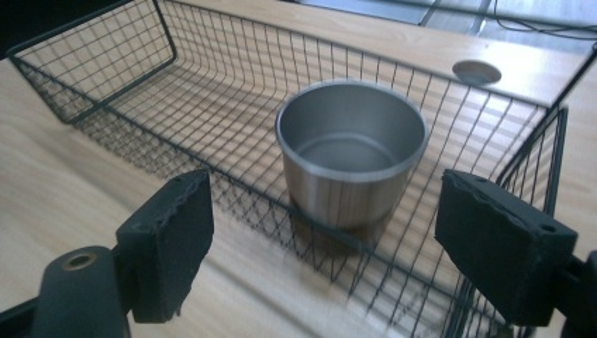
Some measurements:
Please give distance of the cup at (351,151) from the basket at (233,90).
Roughly 18.0 cm

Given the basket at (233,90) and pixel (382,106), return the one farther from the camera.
The basket at (233,90)

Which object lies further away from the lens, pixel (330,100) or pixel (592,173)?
Pixel (592,173)

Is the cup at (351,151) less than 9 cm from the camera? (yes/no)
No

